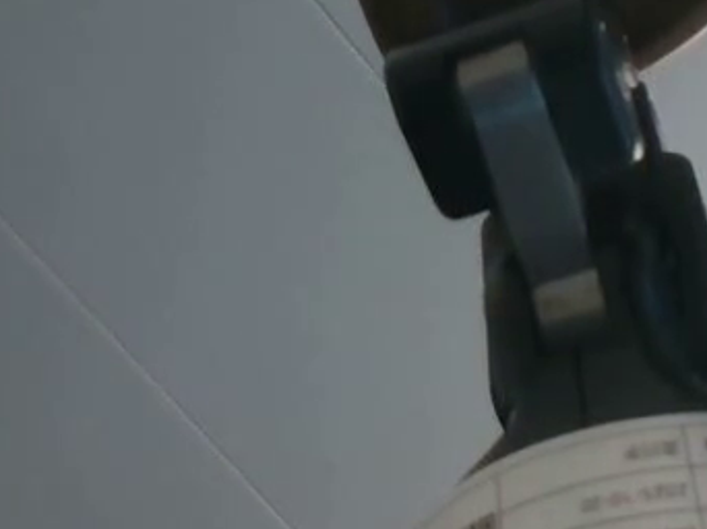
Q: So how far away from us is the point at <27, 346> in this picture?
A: The camera is 1.45 metres from the point at <27, 346>.
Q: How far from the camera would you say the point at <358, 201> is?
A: About 1.34 metres.
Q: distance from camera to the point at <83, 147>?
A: Looks like 1.36 metres.
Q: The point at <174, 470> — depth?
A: It's about 1.48 metres away.
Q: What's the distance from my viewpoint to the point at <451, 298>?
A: 1.36 metres, roughly.
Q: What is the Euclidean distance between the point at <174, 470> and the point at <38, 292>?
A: 0.26 metres or so.
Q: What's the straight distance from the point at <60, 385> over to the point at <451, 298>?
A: Best guess: 0.46 metres.
